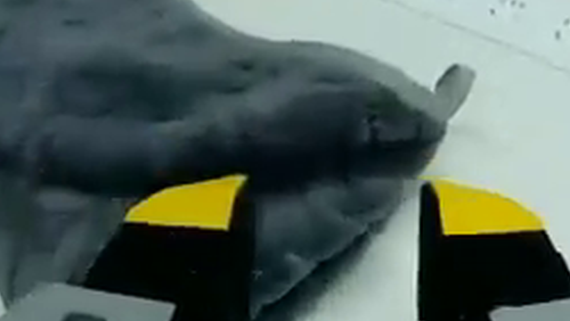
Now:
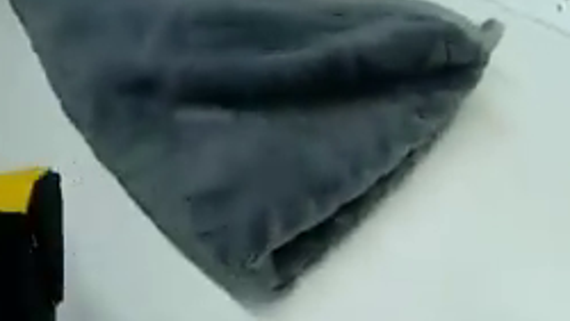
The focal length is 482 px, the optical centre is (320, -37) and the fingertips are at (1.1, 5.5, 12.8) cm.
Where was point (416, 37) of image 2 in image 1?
[326, 107]
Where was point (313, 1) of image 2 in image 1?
[225, 47]
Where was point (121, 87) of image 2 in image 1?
out of view
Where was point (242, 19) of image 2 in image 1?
[130, 74]
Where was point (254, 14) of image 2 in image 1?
[140, 69]
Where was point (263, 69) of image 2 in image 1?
[126, 146]
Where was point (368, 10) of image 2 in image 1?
[278, 63]
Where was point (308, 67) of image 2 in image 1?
[179, 146]
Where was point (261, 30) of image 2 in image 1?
[149, 89]
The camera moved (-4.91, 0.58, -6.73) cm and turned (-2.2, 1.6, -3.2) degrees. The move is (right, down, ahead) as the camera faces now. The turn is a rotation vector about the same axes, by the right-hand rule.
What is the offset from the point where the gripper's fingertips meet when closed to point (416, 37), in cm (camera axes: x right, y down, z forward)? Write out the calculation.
Same point in image 1: (326, 107)
Lens distortion: small
Without the rotation = (326, 107) rotated by (2.2, -1.6, 3.2) degrees = (305, 87)
Disparity in x = 305 − 416 = -111 px
Pixels from centre = 305 − 320 = -15 px
Depth = (focal length × move right − pixels from centre × move ahead) / disparity = (482 × (-4.91) − (-15) × (-6.73)) / (-111) = (-2366.62 − 100.95) / (-111) = -2467.57 / (-111) = 22.2 cm
Right of the camera = (x − centre x) × depth / focal length = (416 − 320) × 22.2 / 482 = 4.4 cm
Down from the camera = (y − centre y) × depth / focal length = (37 − (-37)) × 22.2 / 482 = 3.4 cm
From the fingertips = (right, down, depth) − fingertips = (4.4, 3.4, 22.2) − (1.1, 5.5, 12.8) = (3.3, -2.1, 9.4) cm
Between the fingers? no
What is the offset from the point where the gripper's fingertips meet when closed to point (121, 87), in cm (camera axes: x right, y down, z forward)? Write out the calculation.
Same point in image 1: out of view, so can't triangulate
Estimated depth ≈ 22.8 cm
Right of the camera ≈ -10.2 cm
Down from the camera ≈ 6.4 cm
From the fingertips = (right, down, depth) − fingertips = (-10.2, 6.4, 22.8) − (1.1, 5.5, 12.8) = (-11.3, 0.9, 10.0) cm
Between the fingers? no
